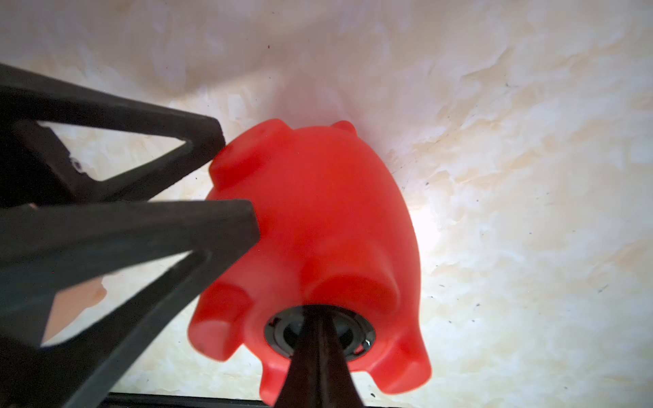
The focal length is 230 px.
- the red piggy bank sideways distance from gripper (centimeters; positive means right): +0.5
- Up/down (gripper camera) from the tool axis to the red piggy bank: up
